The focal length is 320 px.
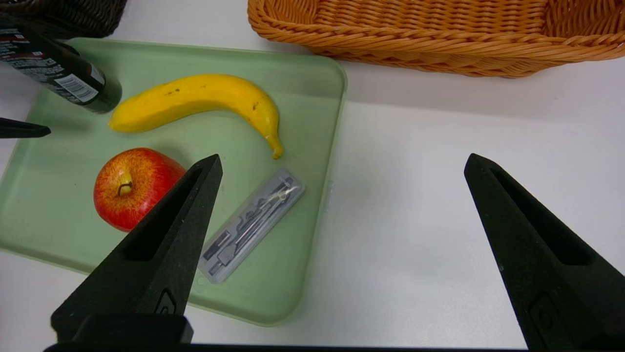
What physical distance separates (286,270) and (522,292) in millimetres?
236

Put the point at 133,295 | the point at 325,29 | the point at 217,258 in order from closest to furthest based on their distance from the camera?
1. the point at 133,295
2. the point at 325,29
3. the point at 217,258

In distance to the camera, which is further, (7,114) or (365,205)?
(7,114)

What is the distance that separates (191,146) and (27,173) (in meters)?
0.217

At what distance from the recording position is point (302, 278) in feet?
0.955

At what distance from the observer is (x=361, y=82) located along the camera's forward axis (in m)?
0.333

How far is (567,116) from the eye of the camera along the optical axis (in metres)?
0.287

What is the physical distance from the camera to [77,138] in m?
0.379

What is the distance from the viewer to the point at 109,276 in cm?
6.7

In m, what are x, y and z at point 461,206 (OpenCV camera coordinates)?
(0.131, 0.025, 0.284)

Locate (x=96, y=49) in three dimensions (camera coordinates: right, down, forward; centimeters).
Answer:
(-28.3, -16.7, 40.6)

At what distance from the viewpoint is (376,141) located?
31.4 centimetres

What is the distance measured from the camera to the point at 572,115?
28.7 cm

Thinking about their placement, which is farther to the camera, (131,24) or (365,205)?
(131,24)

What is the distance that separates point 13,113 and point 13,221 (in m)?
0.148

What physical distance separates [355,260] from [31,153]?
41.1 cm

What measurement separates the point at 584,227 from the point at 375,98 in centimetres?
21.5

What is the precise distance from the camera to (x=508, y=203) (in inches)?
3.45

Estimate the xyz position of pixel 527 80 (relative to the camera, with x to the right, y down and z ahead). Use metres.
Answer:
(0.204, -0.094, 0.302)

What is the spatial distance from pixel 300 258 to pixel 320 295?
0.037 meters

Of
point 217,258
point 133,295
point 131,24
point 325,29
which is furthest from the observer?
point 131,24

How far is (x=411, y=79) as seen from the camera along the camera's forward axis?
0.324m
